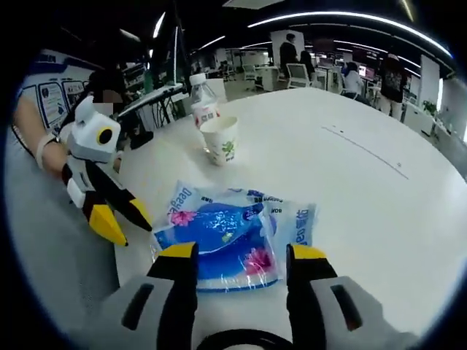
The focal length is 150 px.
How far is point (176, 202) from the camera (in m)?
0.217
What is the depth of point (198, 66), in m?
4.198
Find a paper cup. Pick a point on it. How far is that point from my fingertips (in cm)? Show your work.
Where the fingertips would meet: at (252, 240), depth ≈ 12.8 cm
Paper cup: at (226, 142), depth ≈ 26.1 cm
Forward = object depth − fingertip depth = 26.1 − 12.8 = 13.3 cm
Right of the fingertips ≈ -3.4 cm
Down from the fingertips ≈ -11.6 cm
Straight-line distance = √(forward² + right² + down²) = √(13.3² + (-3.4)² + (-11.6)²) = 18.0 cm
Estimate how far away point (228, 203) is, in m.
0.223
